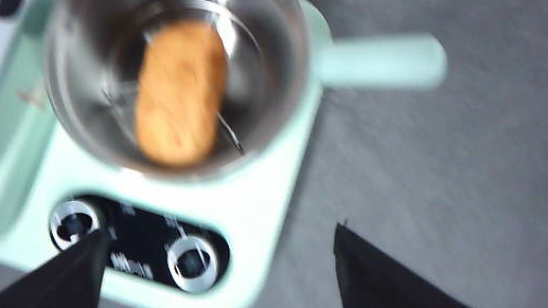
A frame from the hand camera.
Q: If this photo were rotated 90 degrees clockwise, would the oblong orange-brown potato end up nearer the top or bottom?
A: top
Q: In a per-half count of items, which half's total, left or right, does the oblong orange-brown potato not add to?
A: right
